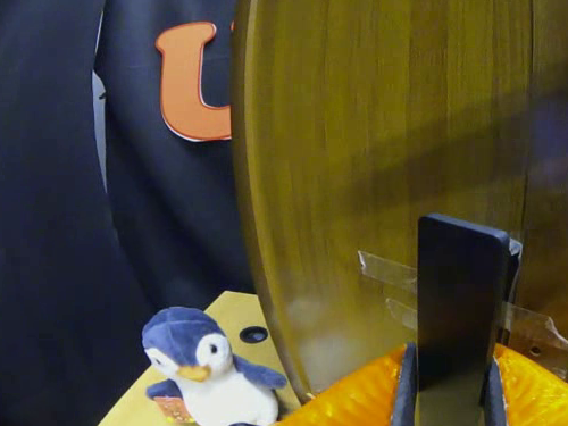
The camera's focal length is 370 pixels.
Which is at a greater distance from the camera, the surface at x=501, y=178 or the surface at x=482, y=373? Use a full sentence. Between the surface at x=482, y=373 and the surface at x=501, y=178, the one that lies farther from the camera is the surface at x=501, y=178.
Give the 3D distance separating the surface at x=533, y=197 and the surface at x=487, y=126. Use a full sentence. The segment joining the surface at x=533, y=197 and the surface at x=487, y=126 has a length of 37mm.
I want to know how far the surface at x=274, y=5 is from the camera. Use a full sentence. In this image, the depth of the surface at x=274, y=5 is roughly 222mm.
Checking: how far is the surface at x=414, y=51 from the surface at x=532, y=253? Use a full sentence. The vector from the surface at x=414, y=51 to the surface at x=532, y=253 has a length of 113mm.
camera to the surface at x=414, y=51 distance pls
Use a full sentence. From where the picture was taken, the surface at x=414, y=51 is about 138mm away.
